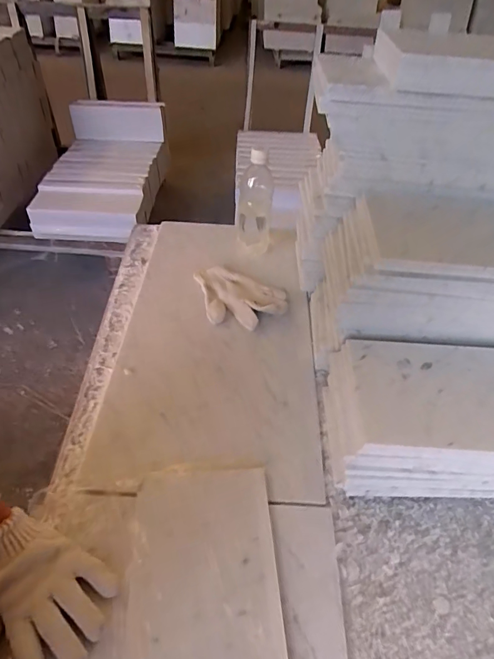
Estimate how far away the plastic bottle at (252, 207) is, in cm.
79.8
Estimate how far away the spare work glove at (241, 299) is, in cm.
76.1
